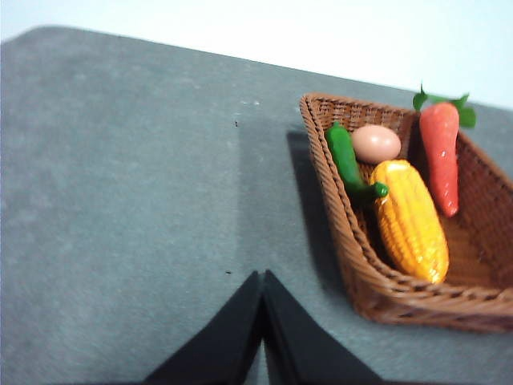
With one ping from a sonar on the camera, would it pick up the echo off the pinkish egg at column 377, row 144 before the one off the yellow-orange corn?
no
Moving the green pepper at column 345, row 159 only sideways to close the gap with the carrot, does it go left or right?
right
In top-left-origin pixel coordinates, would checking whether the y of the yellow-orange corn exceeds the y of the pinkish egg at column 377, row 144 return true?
yes
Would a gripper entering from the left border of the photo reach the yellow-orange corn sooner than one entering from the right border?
no
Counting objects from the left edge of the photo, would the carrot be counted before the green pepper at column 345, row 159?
no
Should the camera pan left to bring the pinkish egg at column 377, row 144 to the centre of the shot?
no
